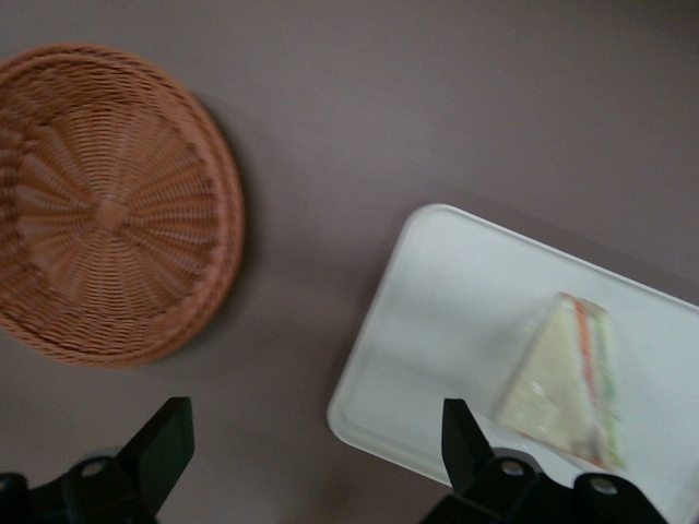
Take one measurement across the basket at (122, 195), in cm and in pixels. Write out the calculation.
True span ≈ 28.2 cm
Edges: (121, 51), (121, 366)
Span in pixels = 366 − 51 = 315 px
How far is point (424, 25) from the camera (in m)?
0.383
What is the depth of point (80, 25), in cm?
41.1
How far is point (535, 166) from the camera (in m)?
0.392
